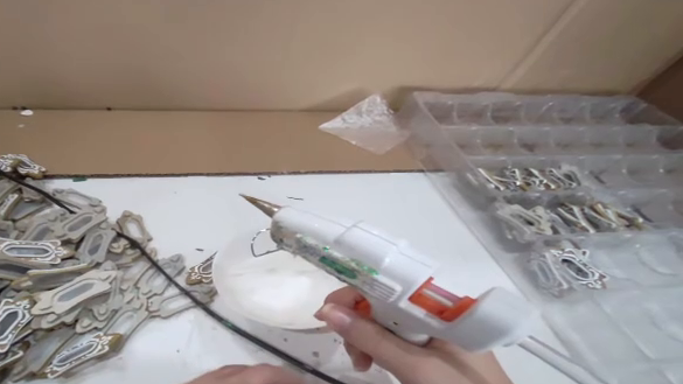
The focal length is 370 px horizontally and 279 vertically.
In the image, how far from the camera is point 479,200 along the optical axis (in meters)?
0.442

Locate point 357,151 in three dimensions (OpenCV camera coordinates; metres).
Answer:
(0.012, -0.061, 0.503)

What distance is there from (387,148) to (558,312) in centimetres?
30.0

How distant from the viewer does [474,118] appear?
594 millimetres

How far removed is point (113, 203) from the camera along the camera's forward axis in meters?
0.325

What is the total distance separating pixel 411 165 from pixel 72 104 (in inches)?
17.28

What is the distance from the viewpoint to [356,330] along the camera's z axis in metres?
0.164

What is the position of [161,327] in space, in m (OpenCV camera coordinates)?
(-0.133, 0.134, 0.233)

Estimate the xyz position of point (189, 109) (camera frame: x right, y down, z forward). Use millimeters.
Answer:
(-204, -145, 494)

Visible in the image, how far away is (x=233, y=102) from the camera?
20.18 inches

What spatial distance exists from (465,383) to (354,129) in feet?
1.447

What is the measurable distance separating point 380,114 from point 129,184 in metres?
0.353

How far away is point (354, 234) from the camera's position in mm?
152

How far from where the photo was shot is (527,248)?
38.3 centimetres

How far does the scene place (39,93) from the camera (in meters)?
0.427

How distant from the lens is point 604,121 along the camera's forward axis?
650mm
